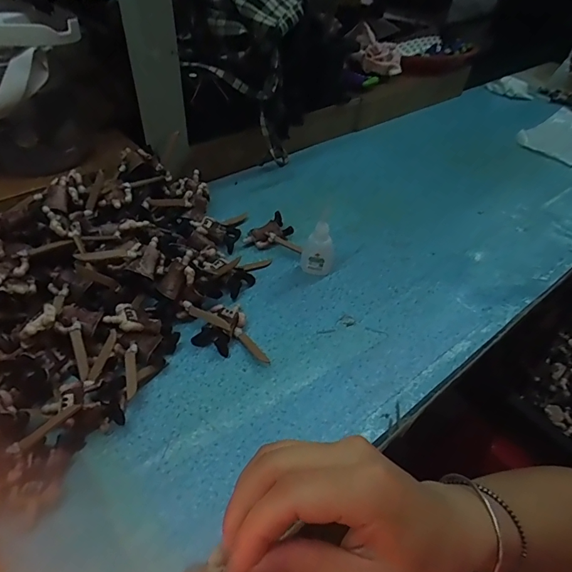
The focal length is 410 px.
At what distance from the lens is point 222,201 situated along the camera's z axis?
56.7cm

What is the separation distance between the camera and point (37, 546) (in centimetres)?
27.9

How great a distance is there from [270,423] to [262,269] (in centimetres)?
19.1

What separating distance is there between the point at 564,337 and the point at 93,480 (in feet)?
2.163

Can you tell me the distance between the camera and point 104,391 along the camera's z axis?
332 millimetres

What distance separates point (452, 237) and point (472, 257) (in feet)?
0.133

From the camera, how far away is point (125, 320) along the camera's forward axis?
371 mm

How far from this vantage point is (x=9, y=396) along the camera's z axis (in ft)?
1.062

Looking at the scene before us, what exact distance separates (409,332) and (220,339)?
19.5cm

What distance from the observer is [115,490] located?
0.307 m

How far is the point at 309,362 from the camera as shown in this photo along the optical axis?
39.6 cm

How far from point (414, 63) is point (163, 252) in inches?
25.75

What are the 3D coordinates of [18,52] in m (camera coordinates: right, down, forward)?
(-0.267, -0.233, 0.414)

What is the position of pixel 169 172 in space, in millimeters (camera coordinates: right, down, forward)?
(-147, -144, 525)

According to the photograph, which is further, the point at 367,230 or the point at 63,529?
the point at 367,230

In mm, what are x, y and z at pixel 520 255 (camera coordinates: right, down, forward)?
(302, -39, 534)

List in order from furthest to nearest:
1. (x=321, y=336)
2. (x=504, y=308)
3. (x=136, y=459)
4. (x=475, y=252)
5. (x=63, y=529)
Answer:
(x=475, y=252) → (x=504, y=308) → (x=321, y=336) → (x=136, y=459) → (x=63, y=529)

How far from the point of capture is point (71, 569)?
0.271 m

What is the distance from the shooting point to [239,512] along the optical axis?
187 mm

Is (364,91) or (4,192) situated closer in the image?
(4,192)

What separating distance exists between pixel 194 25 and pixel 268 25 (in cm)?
9.7

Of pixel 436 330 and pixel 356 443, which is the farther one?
pixel 436 330

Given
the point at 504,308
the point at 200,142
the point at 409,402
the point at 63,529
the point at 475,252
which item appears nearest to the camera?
the point at 63,529
